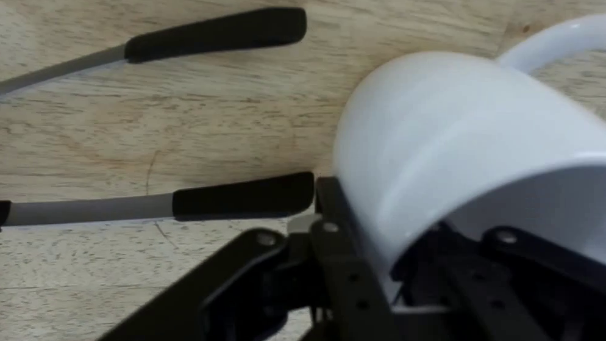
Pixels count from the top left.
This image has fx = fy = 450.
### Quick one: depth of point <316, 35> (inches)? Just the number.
7.5

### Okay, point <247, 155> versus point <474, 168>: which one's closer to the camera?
point <474, 168>

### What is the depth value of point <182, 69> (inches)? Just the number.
7.5

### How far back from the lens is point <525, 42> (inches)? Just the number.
8.2

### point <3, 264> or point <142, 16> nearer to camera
point <142, 16>

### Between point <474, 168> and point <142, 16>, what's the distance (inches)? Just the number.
5.4

